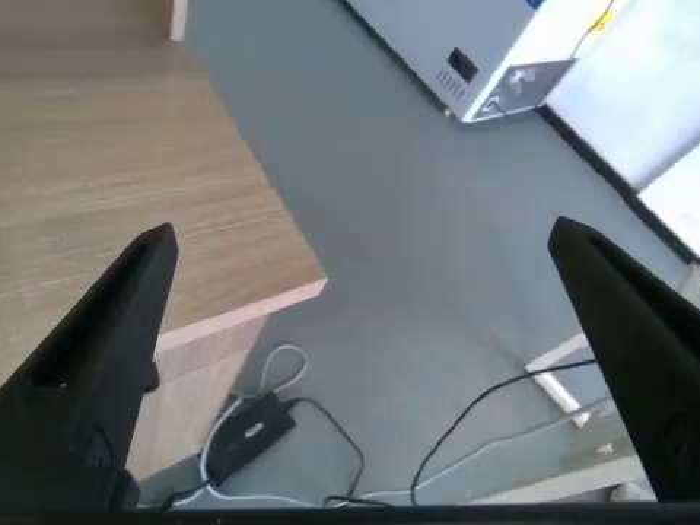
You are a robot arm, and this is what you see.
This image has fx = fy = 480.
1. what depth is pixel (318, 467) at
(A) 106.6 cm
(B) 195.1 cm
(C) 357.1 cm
A
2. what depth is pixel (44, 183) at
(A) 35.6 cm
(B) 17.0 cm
A
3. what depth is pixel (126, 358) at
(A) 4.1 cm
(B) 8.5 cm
B
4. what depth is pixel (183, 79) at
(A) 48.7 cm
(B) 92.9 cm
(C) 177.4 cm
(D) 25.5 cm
A
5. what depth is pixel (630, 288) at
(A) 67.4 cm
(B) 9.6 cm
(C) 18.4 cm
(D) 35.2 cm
B
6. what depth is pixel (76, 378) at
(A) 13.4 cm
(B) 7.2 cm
B
